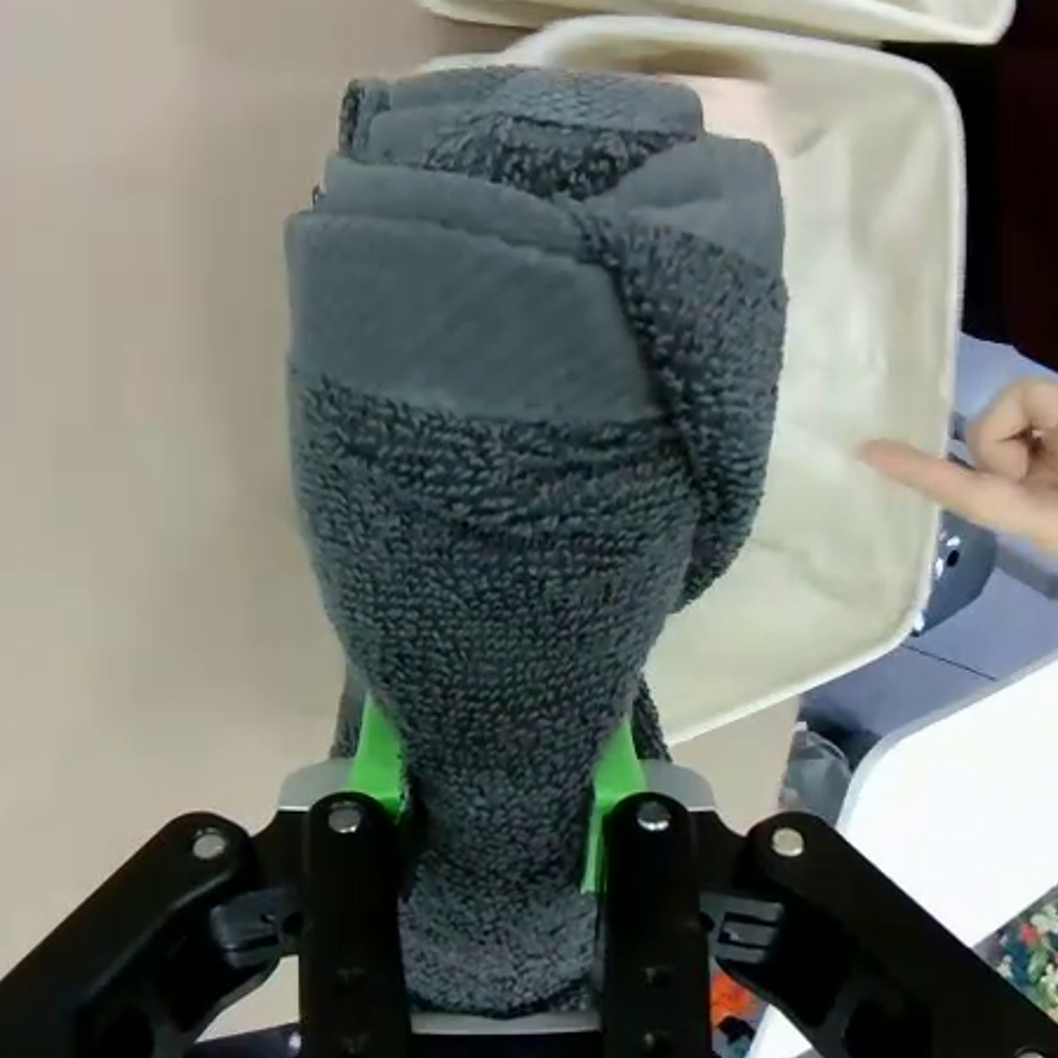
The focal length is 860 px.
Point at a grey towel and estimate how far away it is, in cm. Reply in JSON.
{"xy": [544, 520], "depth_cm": 9.6}
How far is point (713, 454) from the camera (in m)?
0.098
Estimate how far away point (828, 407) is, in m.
0.429
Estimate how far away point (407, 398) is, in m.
0.093
